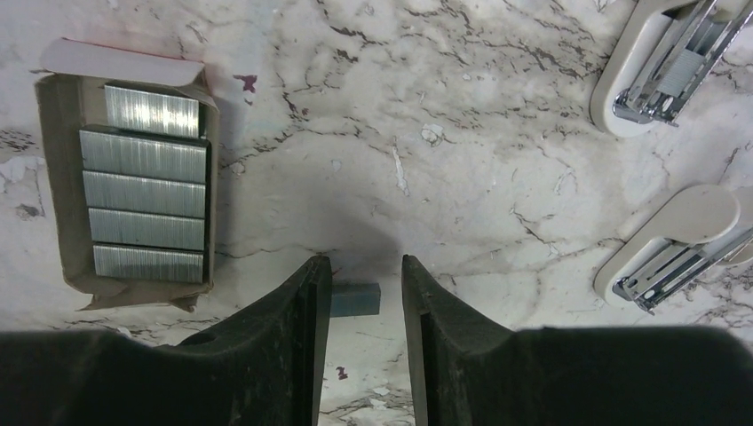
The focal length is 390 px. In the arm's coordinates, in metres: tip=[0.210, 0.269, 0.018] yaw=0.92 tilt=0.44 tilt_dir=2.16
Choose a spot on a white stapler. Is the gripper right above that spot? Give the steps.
White stapler: pixel (661, 67)
Spot straight below the gripper: (363, 256)
Gap right in the image ≈ 0.095 m
Gap up in the image ≈ 0.070 m
Image right, in the arm's axes = (cos(yaw), sin(yaw)) = (cos(0.92), sin(0.92)) = (0.606, 0.796)
Image up, in the arm's axes = (-sin(yaw), cos(yaw)) = (-0.796, 0.606)
Move = gap right * image right + gap up * image up = 0.095 * (0.606, 0.796) + 0.070 * (-0.796, 0.606) = (0.002, 0.118) m
New position = tip + move = (0.210, 0.269) + (0.002, 0.118) = (0.212, 0.387) m
Distance to move = sqrt(0.002^2 + 0.118^2) = 0.118 m
Lined up (within 0.02 m)? 0.118 >= 0.02, so no
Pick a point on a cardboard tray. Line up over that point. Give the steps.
Cardboard tray: pixel (55, 177)
Spot straight below the gripper: (363, 256)
Gap right in the image ≈ -0.090 m
Gap up in the image ≈ 0.045 m
Image right, in the arm's axes = (cos(yaw), sin(yaw)) = (cos(0.92), sin(0.92)) = (0.606, 0.796)
Image up, in the arm's axes = (-sin(yaw), cos(yaw)) = (-0.796, 0.606)
Move = gap right * image right + gap up * image up = -0.090 * (0.606, 0.796) + 0.045 * (-0.796, 0.606) = (-0.090, -0.044) m
New position = tip + move = (0.210, 0.269) + (-0.090, -0.044) = (0.120, 0.225) m
Distance to move = sqrt((-0.090)^2 + (-0.044)^2) = 0.100 m
Lined up before the move (within 0.02 m)? 0.100 >= 0.02, so no
